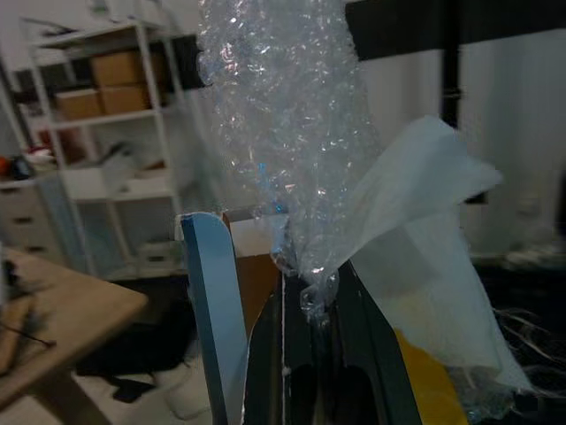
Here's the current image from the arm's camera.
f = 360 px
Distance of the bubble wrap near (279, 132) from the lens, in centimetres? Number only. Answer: 10.1
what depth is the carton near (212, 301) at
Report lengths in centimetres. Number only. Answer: 11.3
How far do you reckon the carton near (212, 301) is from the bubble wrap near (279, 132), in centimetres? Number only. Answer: 5.6
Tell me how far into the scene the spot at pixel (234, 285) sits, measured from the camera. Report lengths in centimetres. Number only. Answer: 11.3
